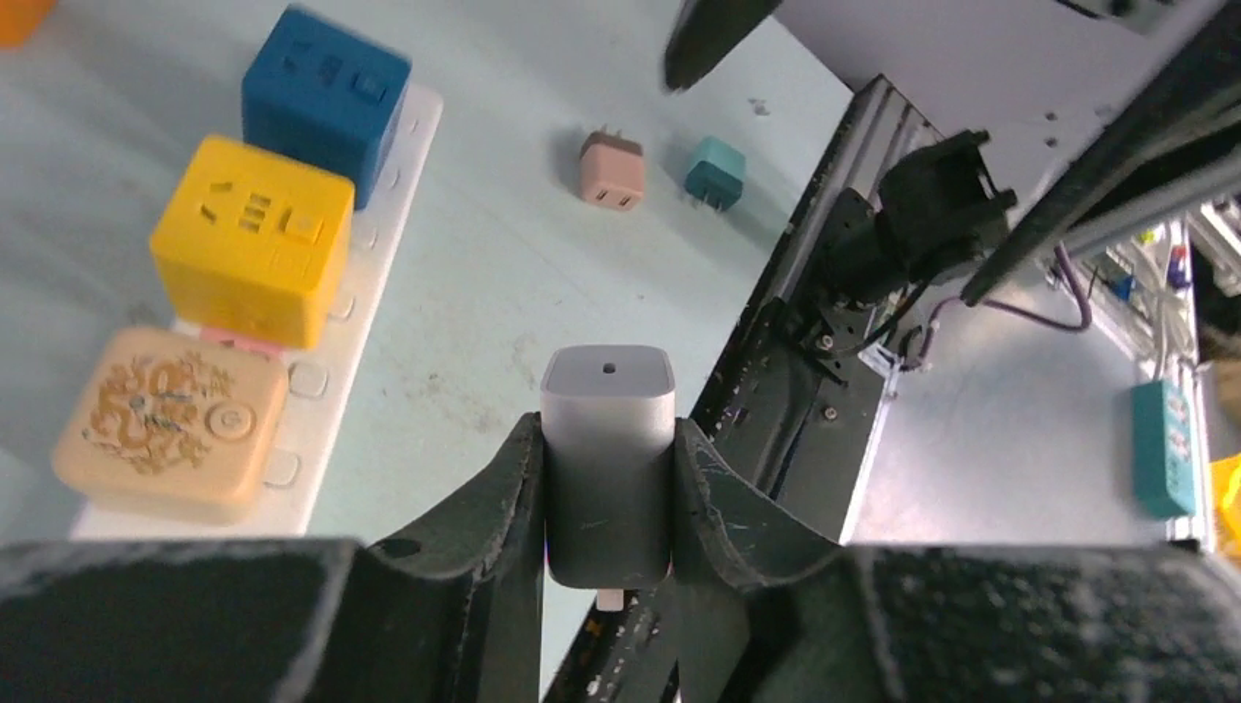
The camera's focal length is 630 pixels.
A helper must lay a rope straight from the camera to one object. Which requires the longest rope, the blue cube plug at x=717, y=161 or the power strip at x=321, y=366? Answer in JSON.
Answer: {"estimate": "the blue cube plug"}
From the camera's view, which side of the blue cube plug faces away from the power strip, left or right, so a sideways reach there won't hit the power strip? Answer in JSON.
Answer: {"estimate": "right"}
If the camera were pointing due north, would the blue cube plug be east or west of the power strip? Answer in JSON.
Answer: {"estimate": "east"}
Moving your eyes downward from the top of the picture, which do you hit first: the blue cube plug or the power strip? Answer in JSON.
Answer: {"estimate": "the blue cube plug"}
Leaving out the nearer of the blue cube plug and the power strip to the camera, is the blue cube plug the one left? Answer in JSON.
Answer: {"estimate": "yes"}
